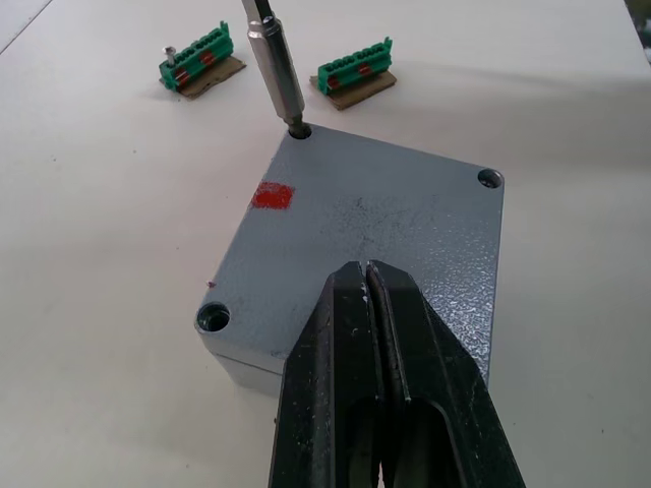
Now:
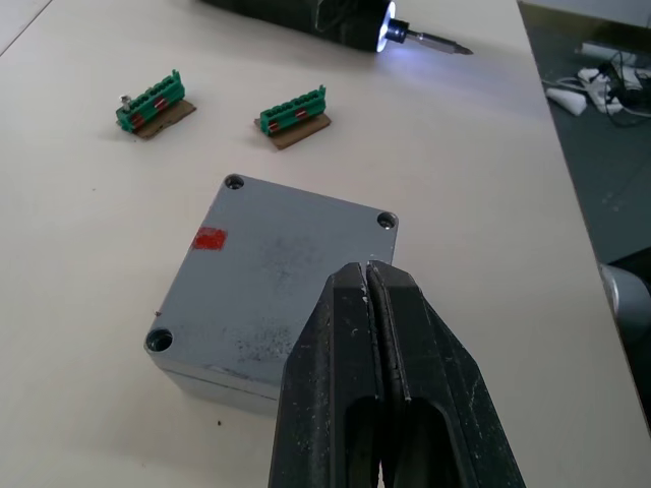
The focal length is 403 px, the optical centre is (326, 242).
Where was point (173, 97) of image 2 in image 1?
[221, 51]
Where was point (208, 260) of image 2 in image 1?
[271, 222]
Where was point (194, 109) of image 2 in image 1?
[244, 66]
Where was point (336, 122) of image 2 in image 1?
[402, 81]
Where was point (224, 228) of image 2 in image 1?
[290, 183]
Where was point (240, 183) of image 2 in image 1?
[307, 132]
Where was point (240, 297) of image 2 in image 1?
[313, 268]
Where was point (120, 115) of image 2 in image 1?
[164, 70]
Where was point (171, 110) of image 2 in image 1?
[218, 66]
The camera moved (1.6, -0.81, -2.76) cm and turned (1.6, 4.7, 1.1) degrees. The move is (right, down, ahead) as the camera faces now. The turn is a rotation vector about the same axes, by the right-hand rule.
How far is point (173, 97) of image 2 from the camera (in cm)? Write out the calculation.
Match in image 1: (221, 51)
Lens distortion: small
Without the rotation = (221, 51) rotated by (-1.6, -4.7, -1.1) degrees = (183, 62)
Disparity in y = 62 − 97 = -35 px
Pixels from centre = 62 − 242 = -180 px
Depth = (focal length × move down − pixels from centre × move ahead) ÷ disparity = (403 × (-0.81) − (-180) × (-2.76)) ÷ (-35) = (-326.43 − 496.8) ÷ (-35) = -823.23 ÷ (-35) = 23.5 cm
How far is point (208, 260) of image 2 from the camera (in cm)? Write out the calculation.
Match in image 1: (271, 222)
Lens distortion: small
Without the rotation = (271, 222) rotated by (-1.6, -4.7, -1.1) degrees = (237, 234)
Disparity in x = 237 − 208 = 29 px
Pixels from centre = 237 − 326 = -89 px
Depth = (focal length × move right − pixels from centre × move ahead) ÷ disparity = (403 × 1.6 − (-89) × (-2.76)) ÷ 29 = (644.8 − 245.64) ÷ 29 = 399.16 ÷ 29 = 13.8 cm
